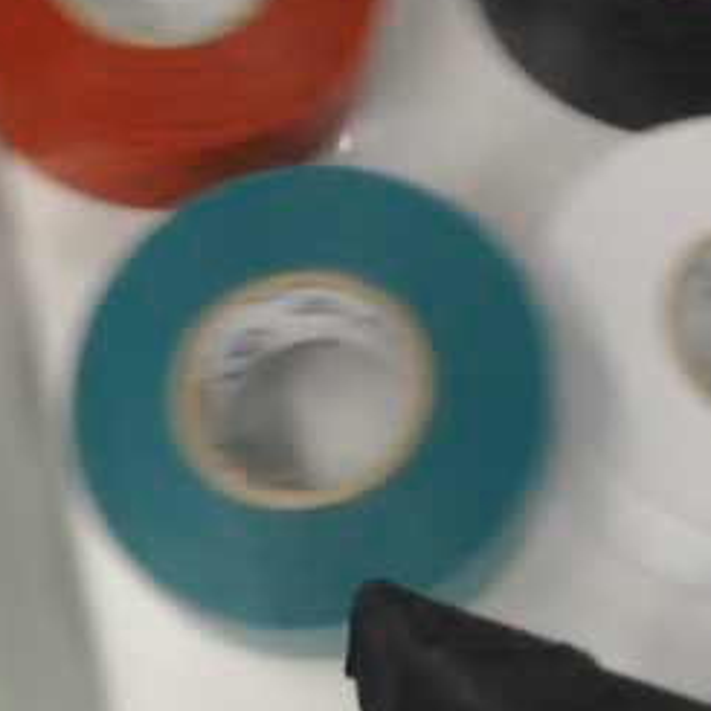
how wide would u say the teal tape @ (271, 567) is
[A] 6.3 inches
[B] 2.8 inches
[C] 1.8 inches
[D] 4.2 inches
B
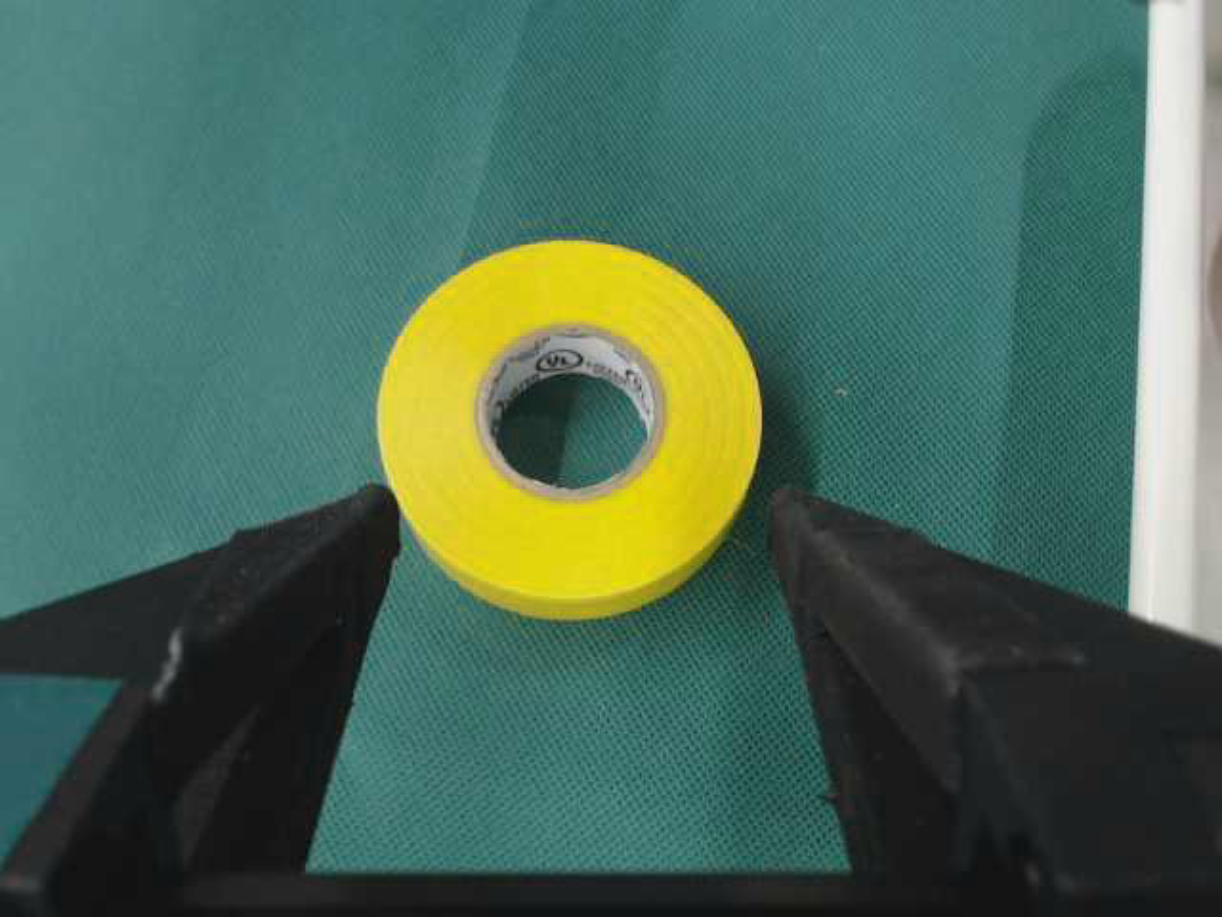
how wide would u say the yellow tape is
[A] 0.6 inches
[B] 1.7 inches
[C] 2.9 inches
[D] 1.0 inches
C
